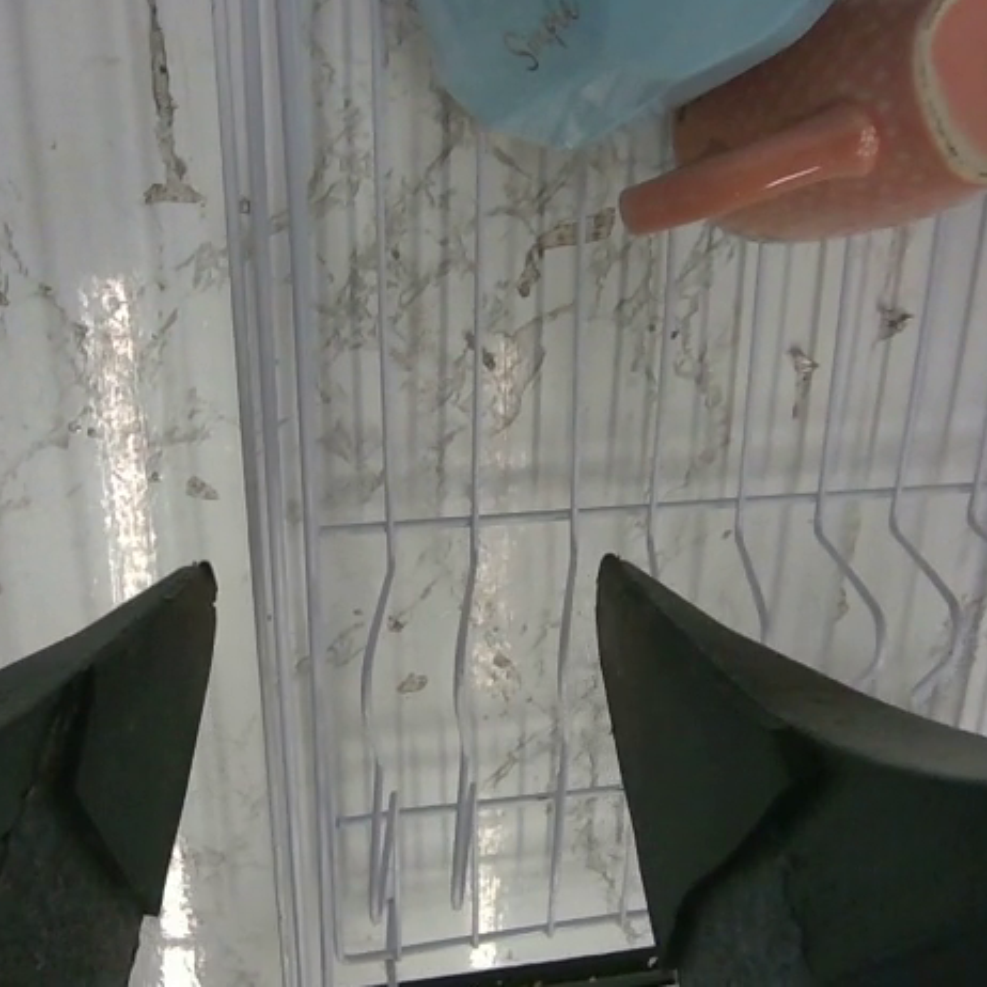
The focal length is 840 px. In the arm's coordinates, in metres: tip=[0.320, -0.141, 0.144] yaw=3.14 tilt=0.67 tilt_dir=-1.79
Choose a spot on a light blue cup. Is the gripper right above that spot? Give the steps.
Light blue cup: pixel (560, 52)
Where the gripper would land: (342, 444)
Gap right in the image ≈ 0.050 m
Gap up in the image ≈ 0.106 m
Image right, in the arm's axes = (cos(yaw), sin(yaw)) = (cos(3.14), sin(3.14)) = (-1.000, 0.002)
Image up, in the arm's axes = (-sin(yaw), cos(yaw)) = (-0.002, -1.000)
Move = gap right × image right + gap up × image up = 0.050 × (-1.000, 0.002) + 0.106 × (-0.002, -1.000) = (-0.050, -0.106) m
Goal = tip + move = (0.320, -0.141) + (-0.050, -0.106) = (0.270, -0.247) m
Length of the move = √((-0.050)² + (-0.106)²) = 0.117 m
Lined up (within 0.02 m)? 0.117 ≥ 0.02, so no
